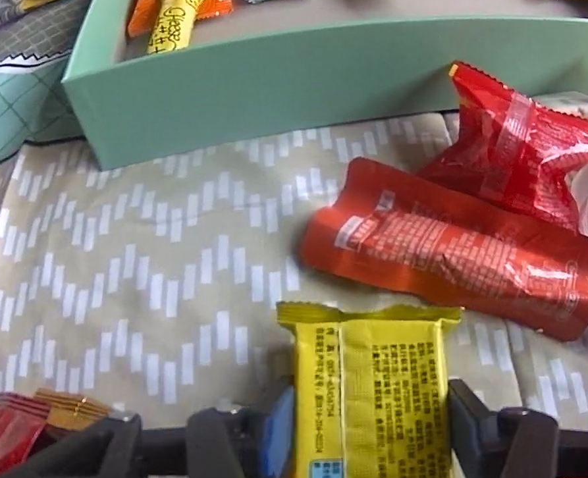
Taking depth into account, the quilt seen at (101, 255) and the mint-green box seen at (299, 91) are 11.6 centimetres apart.
Given the mint-green box seen at (299, 91) and the yellow snack packet seen at (374, 421), the farther one from the lens is the mint-green box.
Between pixel (535, 454) and the quilt seen at (101, 255), the one that comes first in depth is pixel (535, 454).
The distance between the lens and pixel (159, 111) is 21.6 centimetres.
Along the camera's viewing axis, pixel (558, 157) is 18.3 centimetres out.
